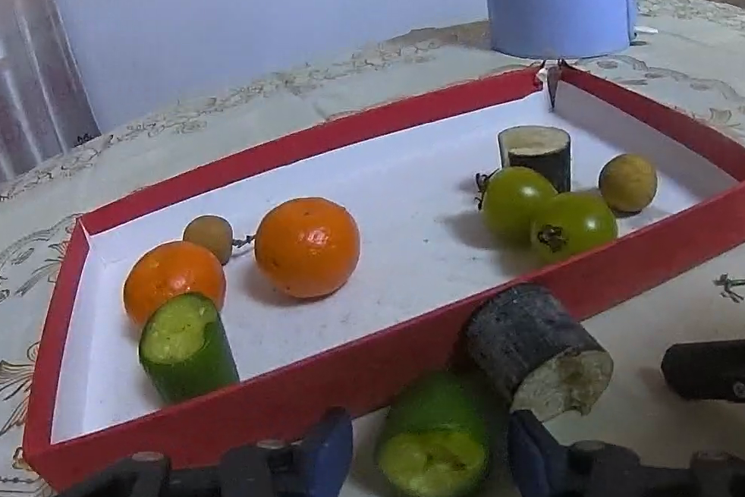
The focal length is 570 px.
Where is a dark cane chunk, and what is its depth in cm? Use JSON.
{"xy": [539, 360], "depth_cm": 15.1}
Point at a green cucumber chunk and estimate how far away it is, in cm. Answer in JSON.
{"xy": [437, 448], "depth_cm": 13.8}
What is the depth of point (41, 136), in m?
1.025
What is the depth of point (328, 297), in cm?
24.0
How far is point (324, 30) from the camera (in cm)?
109.1
